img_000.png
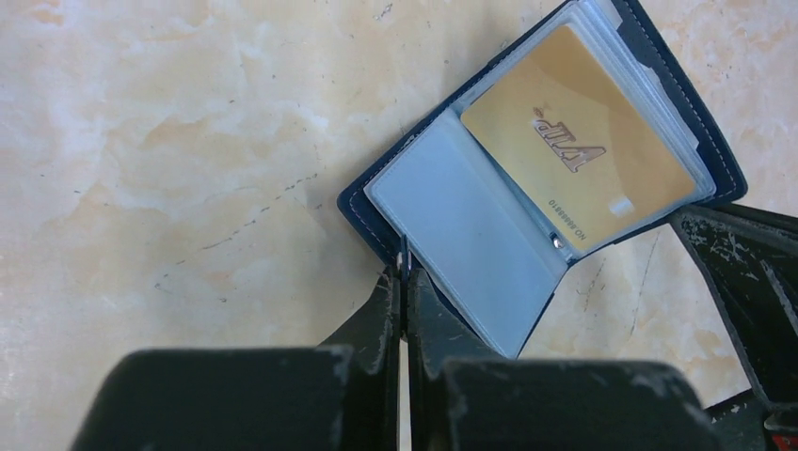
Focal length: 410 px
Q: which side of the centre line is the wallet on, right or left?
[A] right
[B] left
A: A
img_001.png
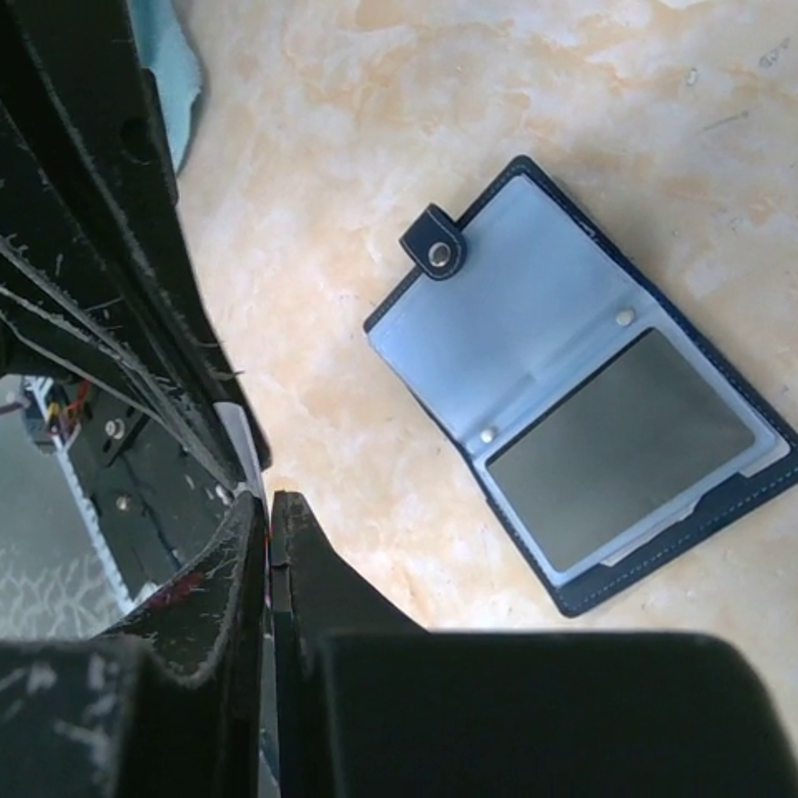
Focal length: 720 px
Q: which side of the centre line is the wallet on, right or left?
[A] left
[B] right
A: B
